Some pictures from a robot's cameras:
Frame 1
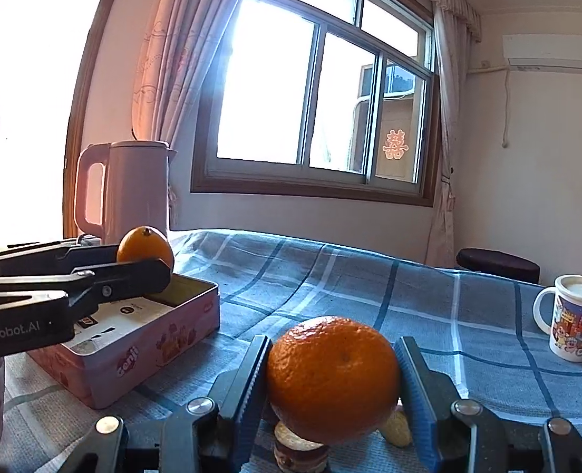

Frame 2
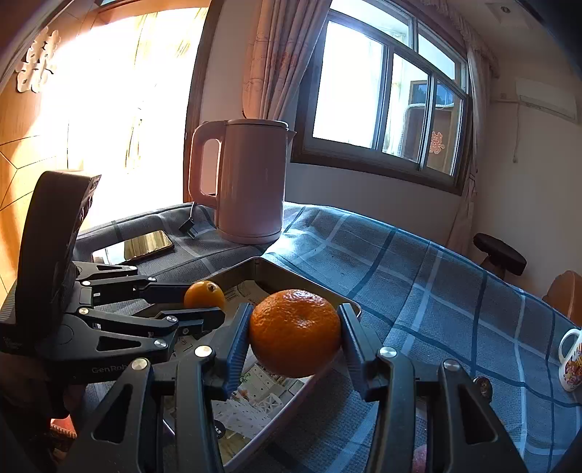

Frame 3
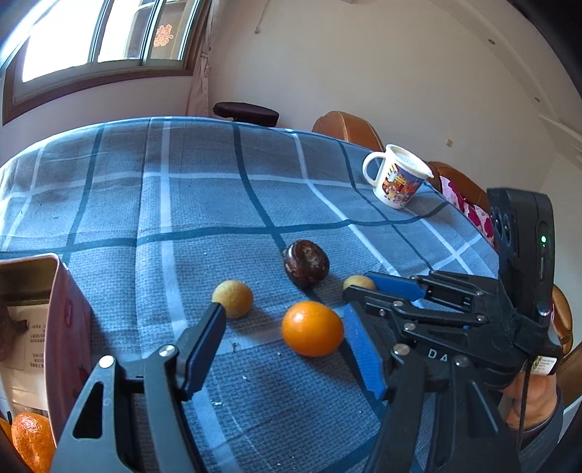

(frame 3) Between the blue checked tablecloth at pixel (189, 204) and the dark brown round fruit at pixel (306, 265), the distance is 0.4 feet.
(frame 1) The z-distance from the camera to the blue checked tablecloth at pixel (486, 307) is 1.3 feet.
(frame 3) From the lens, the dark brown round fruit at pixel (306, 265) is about 0.6 feet away.
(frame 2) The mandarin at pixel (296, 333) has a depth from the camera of 0.3 feet.
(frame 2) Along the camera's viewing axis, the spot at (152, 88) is 2.4 feet out.
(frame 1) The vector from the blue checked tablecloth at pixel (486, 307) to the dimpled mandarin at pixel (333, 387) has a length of 1.4 feet.
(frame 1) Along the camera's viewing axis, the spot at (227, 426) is 0.2 feet out.
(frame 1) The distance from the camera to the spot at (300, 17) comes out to 5.0 feet.
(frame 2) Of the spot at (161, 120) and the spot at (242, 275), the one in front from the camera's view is the spot at (242, 275).
